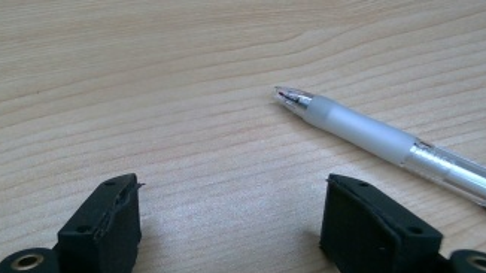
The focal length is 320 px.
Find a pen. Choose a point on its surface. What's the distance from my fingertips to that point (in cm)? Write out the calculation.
Where the fingertips would meet: pixel (227, 200), depth ≈ 11.4 cm
Pen: pixel (470, 179), depth ≈ 11.0 cm
Forward = object depth - fingertip depth = 11.0 - 11.4 = -0.4 cm
Right of the fingertips ≈ 8.3 cm
Down from the fingertips ≈ -0.7 cm
Distance = √(forward² + right² + down²) = √((-0.4)² + 8.3² + (-0.7)²) = 8.3 cm
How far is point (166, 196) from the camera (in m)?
0.116
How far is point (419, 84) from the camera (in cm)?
14.4
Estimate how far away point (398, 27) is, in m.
0.164
